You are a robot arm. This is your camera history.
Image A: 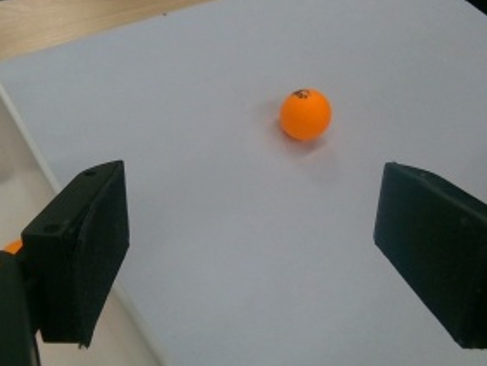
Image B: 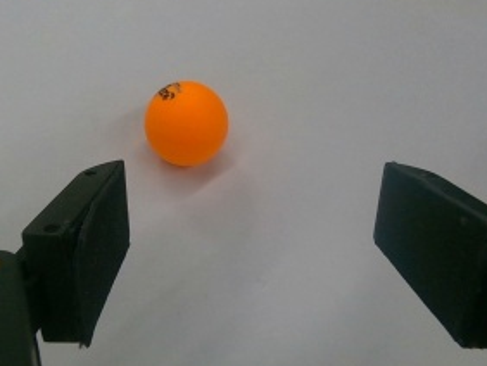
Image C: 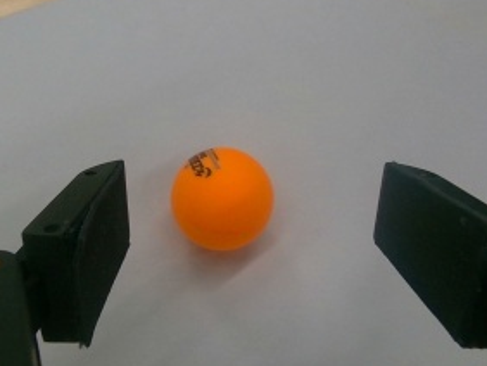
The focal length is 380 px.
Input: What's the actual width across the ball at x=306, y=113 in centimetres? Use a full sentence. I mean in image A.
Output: In reality, the ball at x=306, y=113 is 4.0 centimetres wide.
